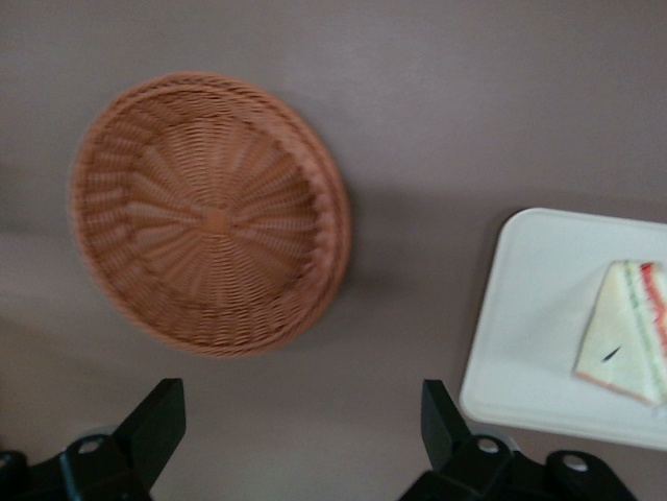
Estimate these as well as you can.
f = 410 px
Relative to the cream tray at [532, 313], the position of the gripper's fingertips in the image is lower.
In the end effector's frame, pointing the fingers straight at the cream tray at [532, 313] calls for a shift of 234 millimetres right and 60 millimetres down.
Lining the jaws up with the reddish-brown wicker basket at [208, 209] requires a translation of 127 millimetres left and 56 millimetres up.
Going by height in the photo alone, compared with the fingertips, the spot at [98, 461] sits lower.
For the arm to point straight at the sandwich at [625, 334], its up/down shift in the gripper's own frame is 66 millimetres down.
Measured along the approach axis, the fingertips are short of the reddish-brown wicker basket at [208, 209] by 298 millimetres.
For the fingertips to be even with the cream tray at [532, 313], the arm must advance 282 millimetres.
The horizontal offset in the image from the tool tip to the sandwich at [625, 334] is 304 millimetres right.
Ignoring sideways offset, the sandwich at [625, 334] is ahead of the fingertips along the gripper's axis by 230 millimetres.
